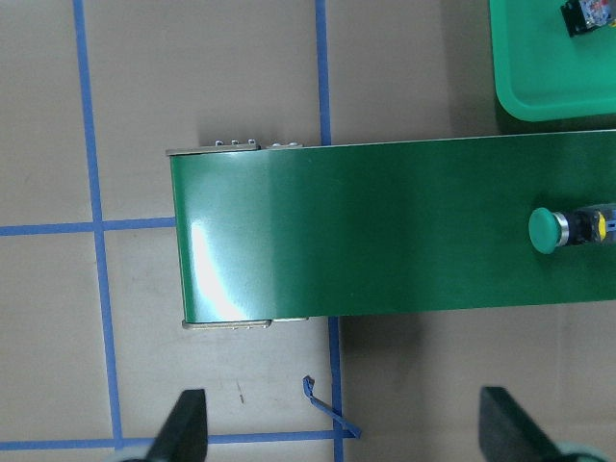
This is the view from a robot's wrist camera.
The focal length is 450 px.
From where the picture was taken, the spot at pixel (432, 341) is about 46.8 centimetres away.
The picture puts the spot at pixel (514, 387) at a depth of 47.2 centimetres.
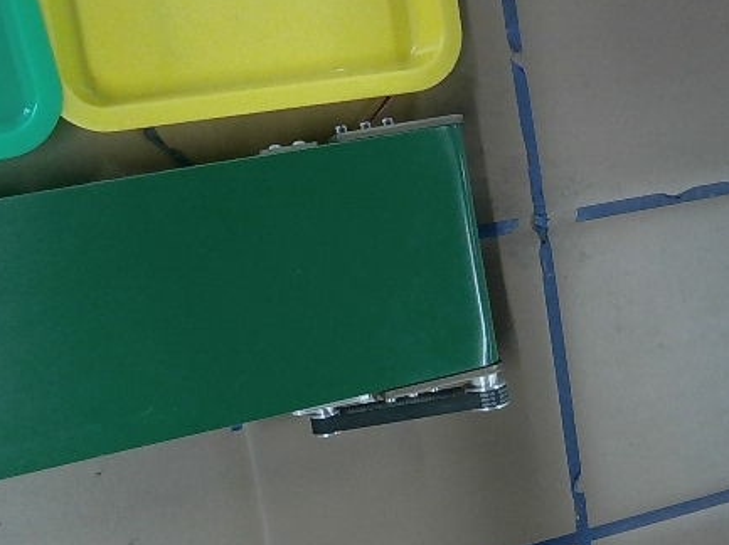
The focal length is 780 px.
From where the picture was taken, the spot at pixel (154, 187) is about 43.0 centimetres away.
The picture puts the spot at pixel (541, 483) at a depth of 57.2 centimetres.
